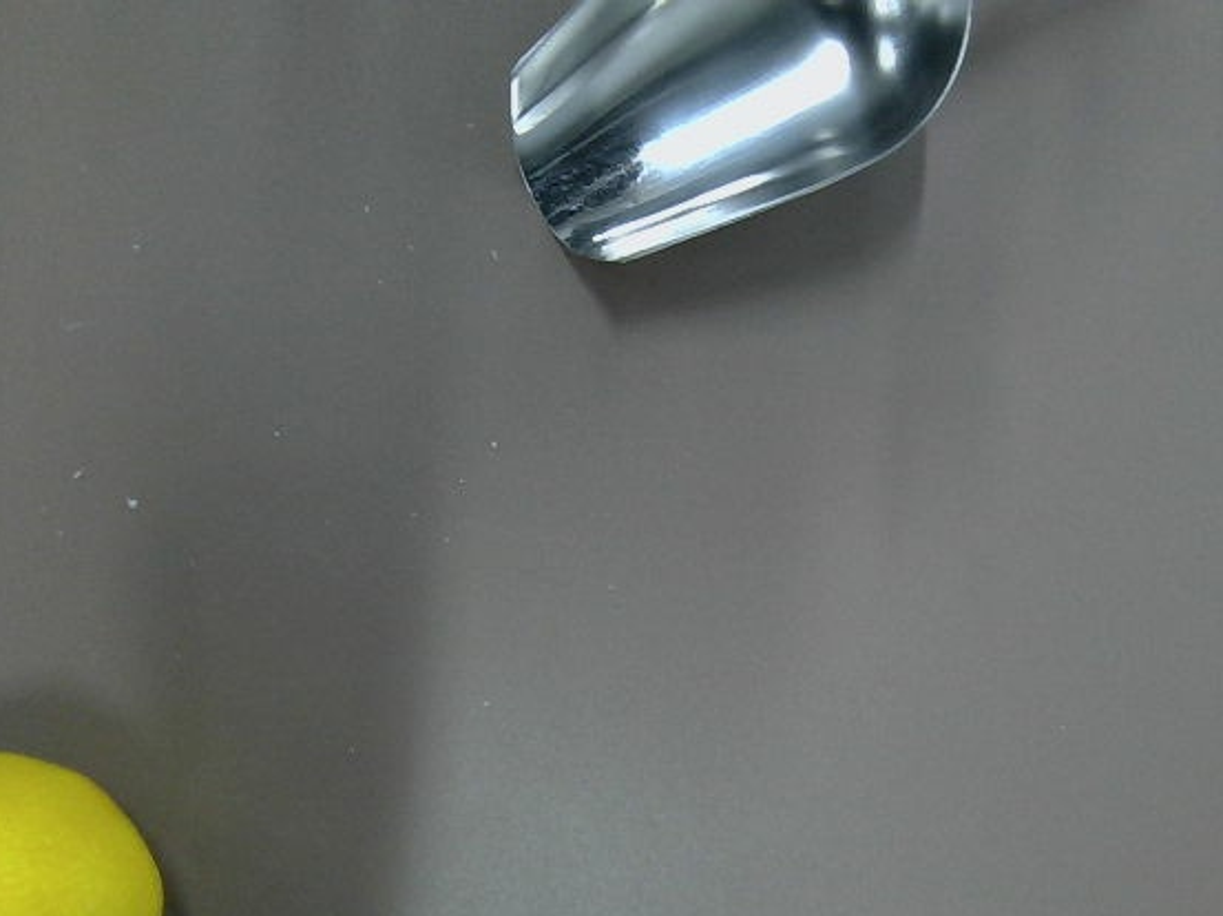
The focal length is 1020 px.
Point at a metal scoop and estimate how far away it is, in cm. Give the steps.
Location: (669, 120)
Opposite edges: (514, 130), (916, 130)
Apparent size = 916 - 514 = 402 px
Real size ≈ 12.6 cm
Depth = focal length * real size / apparent size = 1020 * 12.6 / 402 = 32.0 cm
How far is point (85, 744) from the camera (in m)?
0.334
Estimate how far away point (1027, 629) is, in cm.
35.2
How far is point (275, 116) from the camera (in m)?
0.332
